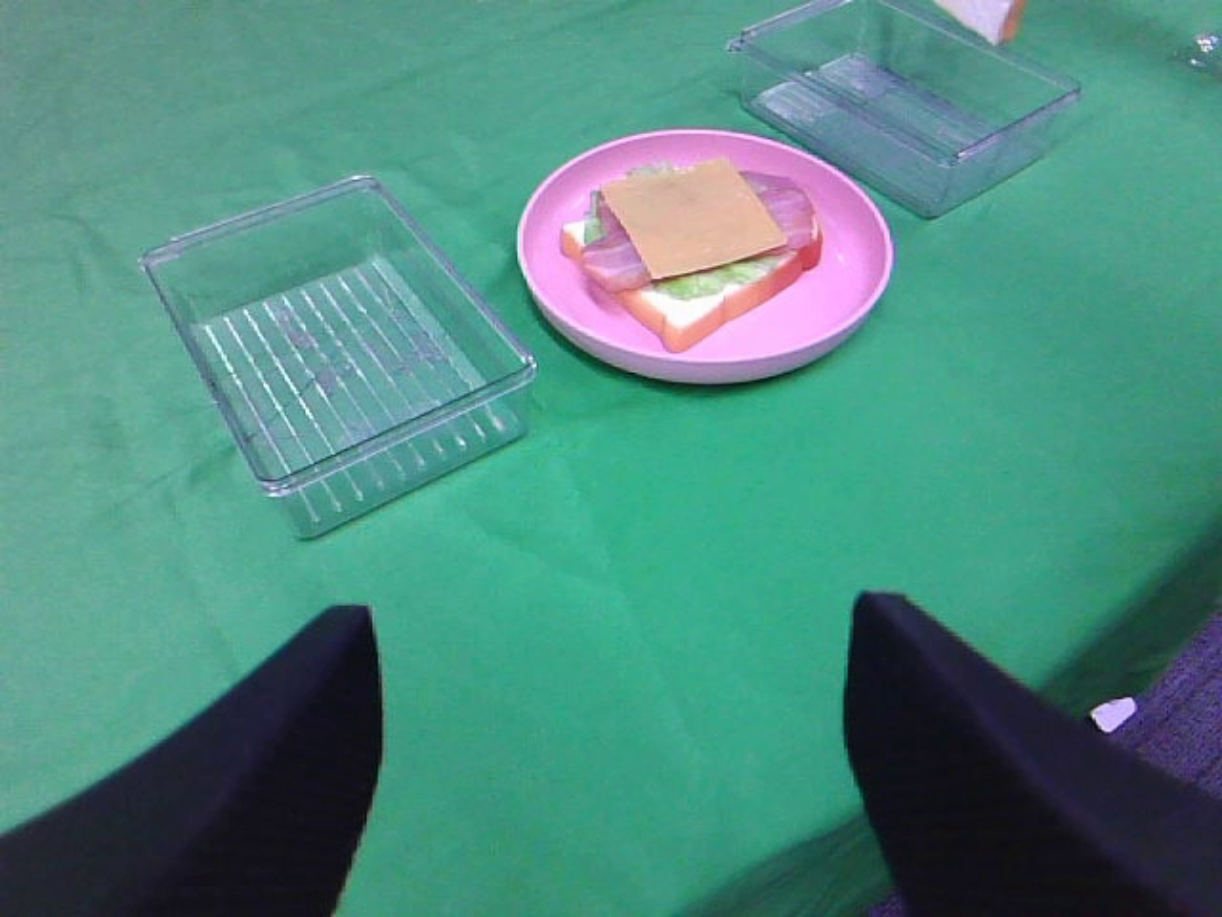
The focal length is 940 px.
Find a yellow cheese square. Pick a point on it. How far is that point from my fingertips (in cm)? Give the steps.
Where the fingertips would meet: at (606, 664), depth ≈ 12.1 cm
Yellow cheese square: at (694, 218), depth ≈ 53.9 cm
Ahead = object depth - fingertip depth = 53.9 - 12.1 = 41.8 cm
Right of the fingertips ≈ 5.0 cm
Down from the fingertips ≈ -14.5 cm
Total distance = sqrt(ahead^2 + right^2 + down^2) = sqrt(41.8^2 + 5.0^2 + (-14.5)^2) = 44.5 cm
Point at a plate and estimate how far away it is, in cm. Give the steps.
Position in the image: (812, 316)
Opposite edges: (518, 256), (892, 256)
Span in pixels = 892 - 518 = 374 px
Physical span ≈ 20.8 cm
Depth = focal length * physical span / span in pixels = 940 * 20.8 / 374 = 52.3 cm
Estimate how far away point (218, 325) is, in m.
0.53
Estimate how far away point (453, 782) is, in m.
0.36
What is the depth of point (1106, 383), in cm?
50.0
